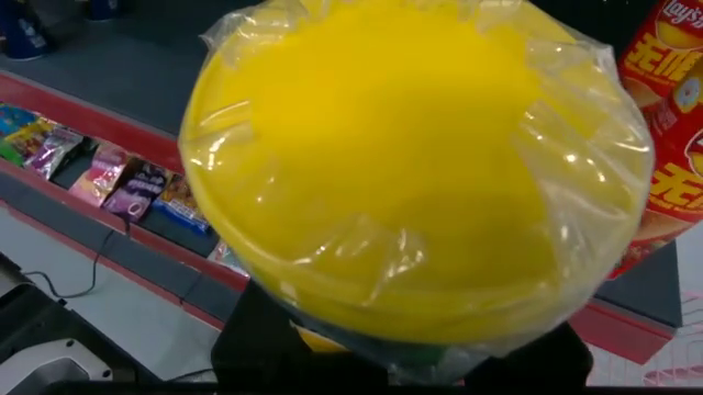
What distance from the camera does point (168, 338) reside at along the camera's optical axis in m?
1.18

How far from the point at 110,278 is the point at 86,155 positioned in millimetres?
556

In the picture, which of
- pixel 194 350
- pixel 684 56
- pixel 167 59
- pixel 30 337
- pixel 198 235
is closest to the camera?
pixel 684 56

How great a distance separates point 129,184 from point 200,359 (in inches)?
23.66

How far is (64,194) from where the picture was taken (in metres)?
0.91

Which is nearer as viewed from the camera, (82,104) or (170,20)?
(82,104)

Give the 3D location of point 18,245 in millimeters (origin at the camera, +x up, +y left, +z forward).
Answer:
(-175, 1260, 1380)

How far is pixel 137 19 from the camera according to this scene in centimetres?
58.9

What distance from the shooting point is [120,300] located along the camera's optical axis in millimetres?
1255

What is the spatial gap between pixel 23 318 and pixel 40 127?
0.80 m

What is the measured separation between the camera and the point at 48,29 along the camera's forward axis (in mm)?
568

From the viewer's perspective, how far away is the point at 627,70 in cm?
31.8

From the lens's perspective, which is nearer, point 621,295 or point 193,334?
point 621,295

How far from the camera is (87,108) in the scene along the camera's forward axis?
1.488 ft

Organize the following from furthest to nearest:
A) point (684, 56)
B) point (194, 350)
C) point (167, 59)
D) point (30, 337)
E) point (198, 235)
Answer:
point (194, 350)
point (198, 235)
point (167, 59)
point (30, 337)
point (684, 56)

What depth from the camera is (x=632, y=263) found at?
10.54 inches

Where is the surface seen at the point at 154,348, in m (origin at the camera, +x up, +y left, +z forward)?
(-0.483, 0.630, 1.168)

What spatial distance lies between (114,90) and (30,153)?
71.4 cm

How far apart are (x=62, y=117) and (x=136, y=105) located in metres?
0.12

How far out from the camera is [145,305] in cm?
123.7

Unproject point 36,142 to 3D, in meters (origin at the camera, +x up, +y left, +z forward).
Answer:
(0.152, 0.828, 0.958)

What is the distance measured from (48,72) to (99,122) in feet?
0.44

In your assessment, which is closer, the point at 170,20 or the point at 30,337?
the point at 30,337
